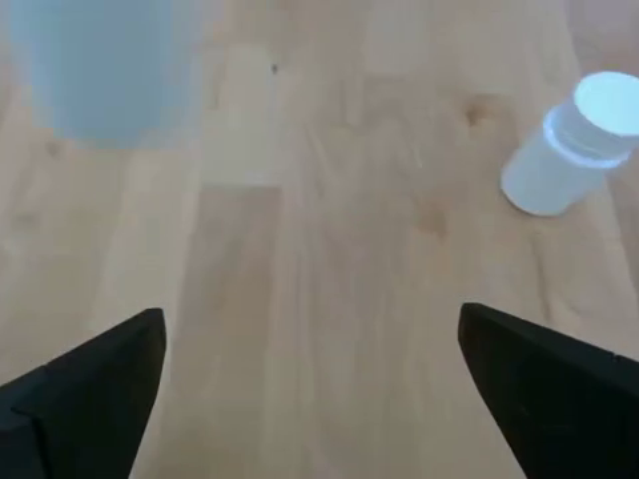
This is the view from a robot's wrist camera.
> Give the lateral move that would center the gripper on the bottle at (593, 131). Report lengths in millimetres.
right: 128
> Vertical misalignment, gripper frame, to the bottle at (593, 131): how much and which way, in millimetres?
up: 39
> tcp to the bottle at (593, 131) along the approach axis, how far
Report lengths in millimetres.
92
